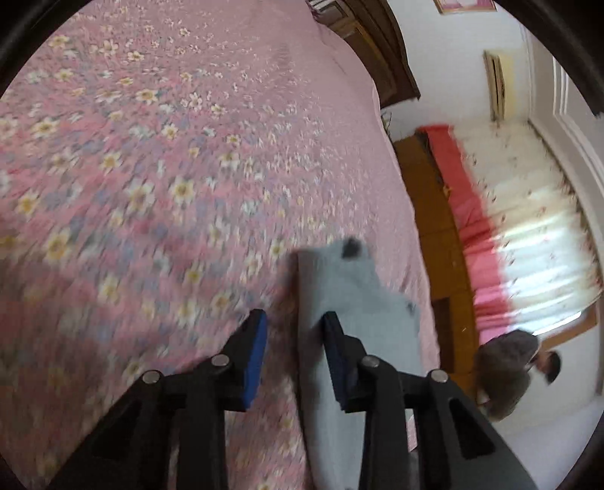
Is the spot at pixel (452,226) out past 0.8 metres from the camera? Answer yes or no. yes
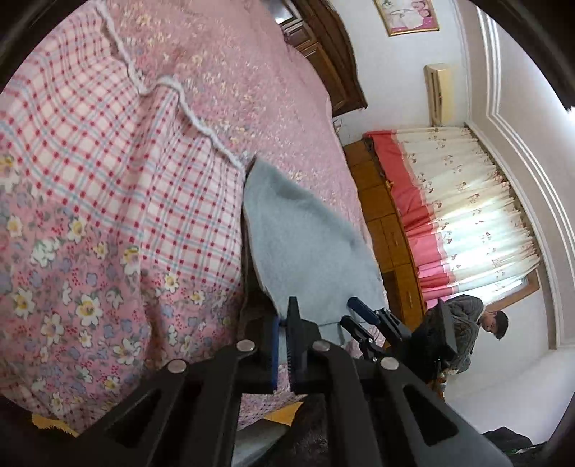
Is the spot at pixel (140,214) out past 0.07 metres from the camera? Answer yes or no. yes
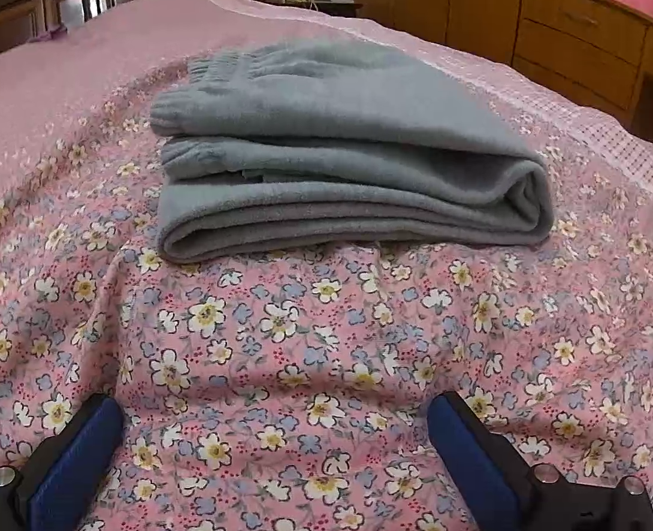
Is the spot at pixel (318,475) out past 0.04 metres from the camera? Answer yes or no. yes
